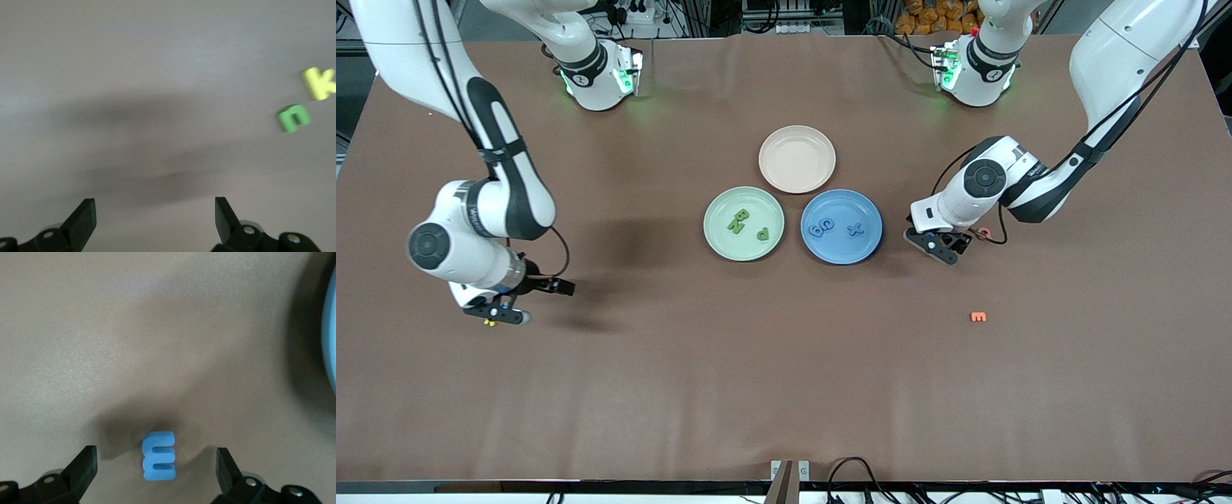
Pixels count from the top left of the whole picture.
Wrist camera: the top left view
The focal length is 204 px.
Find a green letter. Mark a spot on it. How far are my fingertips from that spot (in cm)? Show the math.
Where the fingertips would meet: pixel (155, 200), depth ≈ 16.4 cm
Green letter: pixel (294, 117), depth ≈ 20.3 cm
Forward = object depth − fingertip depth = 20.3 − 16.4 = 3.9 cm
Right of the fingertips ≈ 13.7 cm
Down from the fingertips ≈ -6.9 cm
Straight-line distance = √(forward² + right² + down²) = √(3.9² + 13.7² + (-6.9)²) = 15.8 cm
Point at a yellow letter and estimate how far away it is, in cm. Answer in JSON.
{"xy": [320, 82], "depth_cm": 19.6}
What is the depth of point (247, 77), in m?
0.20
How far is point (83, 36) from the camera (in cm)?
19.0
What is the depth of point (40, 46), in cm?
19.2
